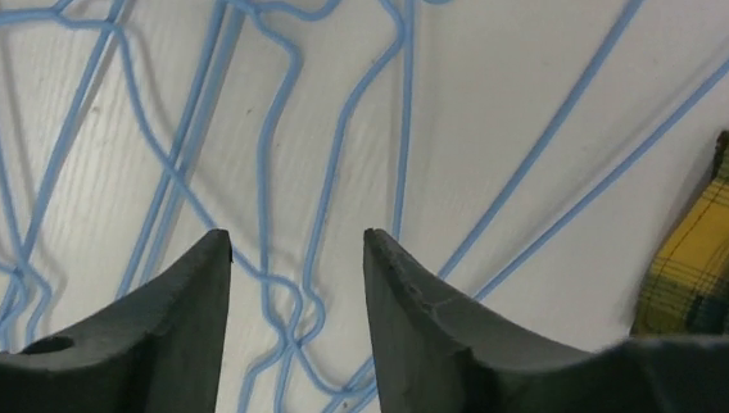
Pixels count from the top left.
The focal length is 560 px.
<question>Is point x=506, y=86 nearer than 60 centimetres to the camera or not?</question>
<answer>Yes</answer>
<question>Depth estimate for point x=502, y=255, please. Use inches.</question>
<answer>11.3 inches</answer>
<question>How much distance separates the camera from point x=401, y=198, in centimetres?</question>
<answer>27.1 centimetres</answer>
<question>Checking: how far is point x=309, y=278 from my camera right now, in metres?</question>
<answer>0.276 metres</answer>
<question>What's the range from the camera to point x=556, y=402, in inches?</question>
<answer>1.8 inches</answer>
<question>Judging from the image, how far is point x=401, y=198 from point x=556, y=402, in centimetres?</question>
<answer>22.7 centimetres</answer>
